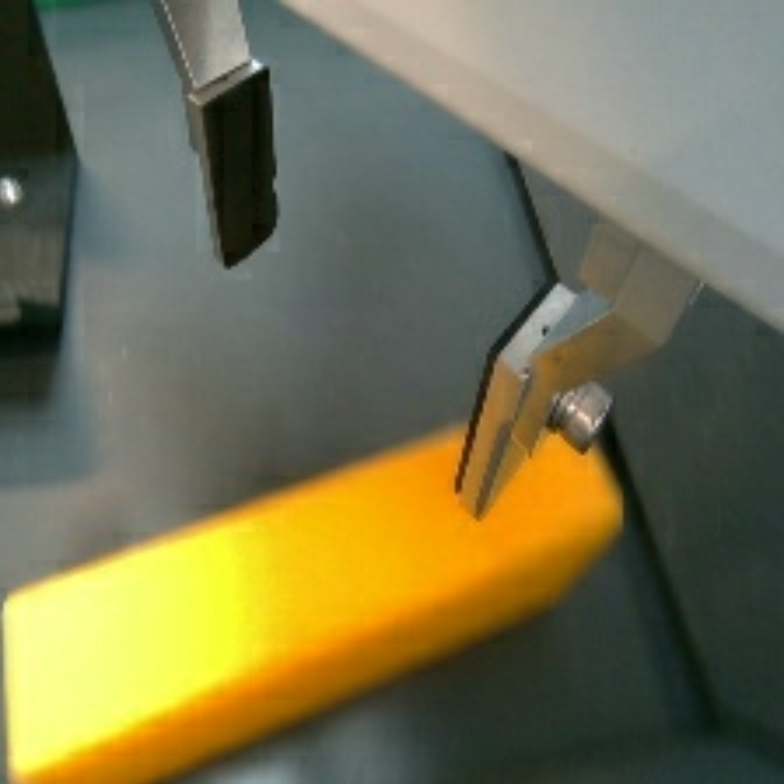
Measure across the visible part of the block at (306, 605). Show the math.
Physical span ≈ 14.9 cm
Edge pixels: (9, 717), (615, 490)
Apparent span = √((615 - 9)² + (717 - 490)²) = 647 px
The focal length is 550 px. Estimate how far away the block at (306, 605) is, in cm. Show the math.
Depth = focal length · physical span / apparent span = 550 · 14.9 / 647 = 12.7 cm
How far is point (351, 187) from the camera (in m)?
0.257
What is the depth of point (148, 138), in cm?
26.4
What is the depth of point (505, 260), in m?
0.243
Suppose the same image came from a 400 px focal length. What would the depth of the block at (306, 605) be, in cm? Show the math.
Depth = focal length · physical span / apparent span = 400 · 14.9 / 647 = 9.2 cm
